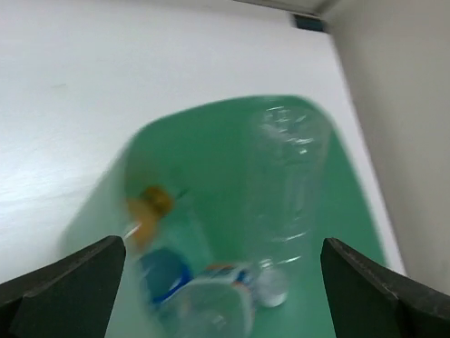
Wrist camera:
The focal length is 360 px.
[INFO] tool tip to the bottle seen at column 288, row 137 along axis (centimetres): 15.5
[INFO] lateral correction for the bottle seen at column 288, row 137: right
